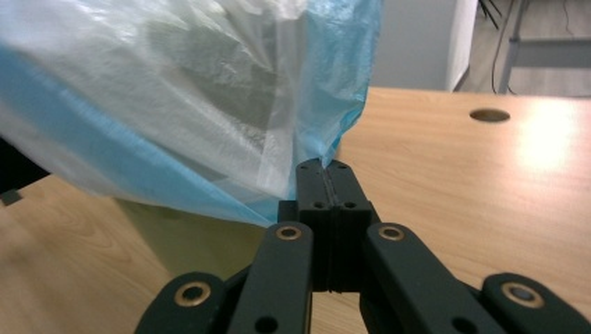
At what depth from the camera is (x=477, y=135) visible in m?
0.39

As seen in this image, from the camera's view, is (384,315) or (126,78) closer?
(384,315)

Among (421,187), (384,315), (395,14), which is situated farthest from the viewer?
(395,14)

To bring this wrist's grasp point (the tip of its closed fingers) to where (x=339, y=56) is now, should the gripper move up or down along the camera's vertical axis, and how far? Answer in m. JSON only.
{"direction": "up", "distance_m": 0.049}

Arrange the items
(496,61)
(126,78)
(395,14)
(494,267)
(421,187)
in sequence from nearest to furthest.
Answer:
1. (126,78)
2. (494,267)
3. (421,187)
4. (395,14)
5. (496,61)

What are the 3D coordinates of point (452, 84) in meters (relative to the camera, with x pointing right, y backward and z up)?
(0.972, -1.861, 0.509)

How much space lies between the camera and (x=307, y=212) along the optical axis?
0.08 metres

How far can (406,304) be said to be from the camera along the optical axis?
0.05 meters

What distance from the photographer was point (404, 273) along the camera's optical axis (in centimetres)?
5.7

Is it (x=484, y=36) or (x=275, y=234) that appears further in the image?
(x=484, y=36)

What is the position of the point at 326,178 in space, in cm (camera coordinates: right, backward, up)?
(1.0, -9.8, -0.4)

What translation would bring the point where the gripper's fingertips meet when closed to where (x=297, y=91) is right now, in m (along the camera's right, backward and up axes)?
(-0.008, -0.003, 0.035)

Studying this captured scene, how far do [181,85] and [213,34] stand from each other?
2.4 centimetres

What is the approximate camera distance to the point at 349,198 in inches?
3.28

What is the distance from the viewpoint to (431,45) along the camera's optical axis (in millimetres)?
1662

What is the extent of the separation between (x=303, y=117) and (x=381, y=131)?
340 mm

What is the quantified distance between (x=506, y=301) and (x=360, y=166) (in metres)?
0.32

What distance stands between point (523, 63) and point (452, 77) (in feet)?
1.19

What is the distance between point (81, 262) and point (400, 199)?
0.32 metres

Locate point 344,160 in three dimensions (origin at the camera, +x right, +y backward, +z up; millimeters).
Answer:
(63, -380, 7)

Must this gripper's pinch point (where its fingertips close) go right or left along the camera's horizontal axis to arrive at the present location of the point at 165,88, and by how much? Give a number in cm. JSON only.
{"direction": "left", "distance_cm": 5.7}

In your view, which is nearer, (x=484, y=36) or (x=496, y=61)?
(x=496, y=61)

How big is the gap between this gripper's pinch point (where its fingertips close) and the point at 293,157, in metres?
0.01

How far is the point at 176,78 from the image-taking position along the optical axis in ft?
0.38

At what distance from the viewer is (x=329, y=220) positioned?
0.08 meters

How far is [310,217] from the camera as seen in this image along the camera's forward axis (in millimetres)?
78

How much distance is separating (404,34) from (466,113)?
1467mm
